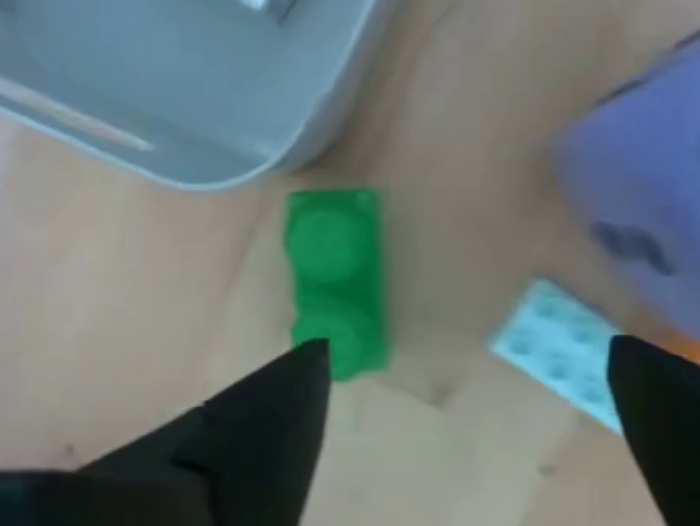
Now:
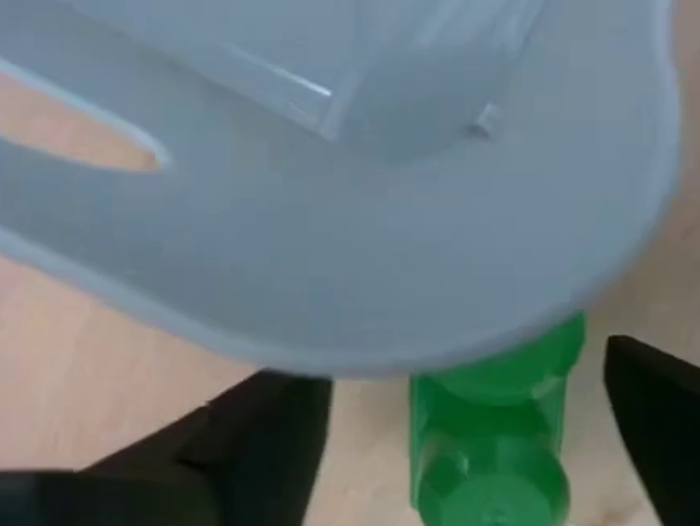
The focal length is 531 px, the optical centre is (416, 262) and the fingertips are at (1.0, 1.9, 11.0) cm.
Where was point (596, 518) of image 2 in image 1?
[431, 395]
